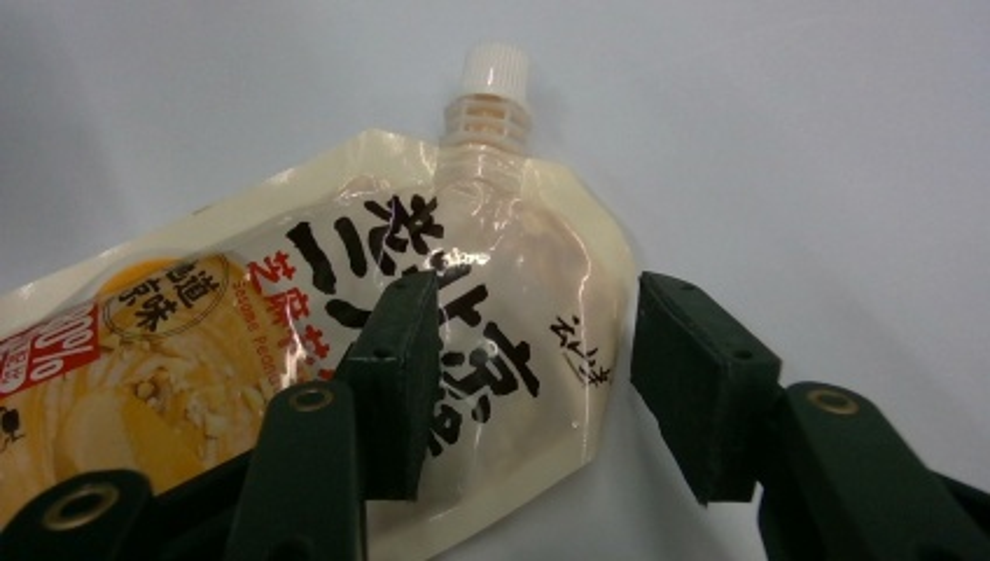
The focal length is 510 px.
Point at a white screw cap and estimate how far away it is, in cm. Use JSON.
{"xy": [496, 64], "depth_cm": 12.5}
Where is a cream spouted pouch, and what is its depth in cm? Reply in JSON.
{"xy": [143, 377], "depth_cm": 9.4}
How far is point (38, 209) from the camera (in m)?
0.13
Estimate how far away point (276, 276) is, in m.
0.11
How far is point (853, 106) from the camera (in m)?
0.14
